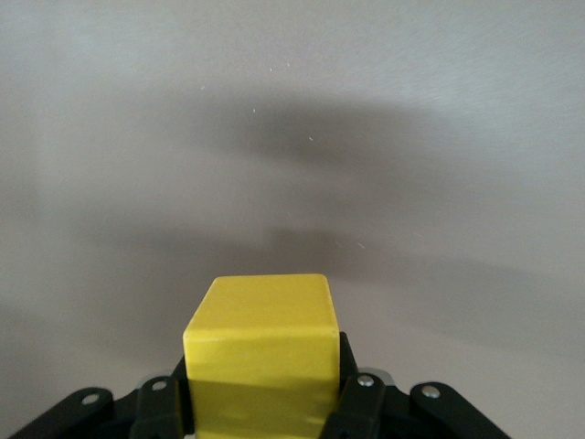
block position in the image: column 261, row 352
